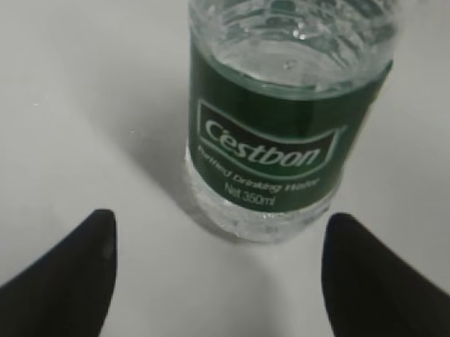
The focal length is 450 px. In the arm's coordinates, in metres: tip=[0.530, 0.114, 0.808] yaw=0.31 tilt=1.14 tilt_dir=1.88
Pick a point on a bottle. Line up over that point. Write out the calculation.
Bottle: pixel (276, 118)
Going straight down, the gripper lands at: (222, 302)
Offset right in the image ≈ 0.013 m
Offset up in the image ≈ 0.017 m
Image right, in the arm's axes = (cos(yaw), sin(yaw)) = (cos(0.31), sin(0.31)) = (0.952, 0.305)
Image up, in the arm's axes = (-sin(yaw), cos(yaw)) = (-0.305, 0.952)
Move = offset right × image right + offset up × image up = 0.013 × (0.952, 0.305) + 0.017 × (-0.305, 0.952) = (0.007, 0.020) m
Goal = tip + move = (0.530, 0.114) + (0.007, 0.020) = (0.537, 0.134) m
Length of the move = √(0.007² + 0.020²) = 0.021 m
Lined up before moving (within 0.02 m)? 0.021 ≥ 0.02, so no
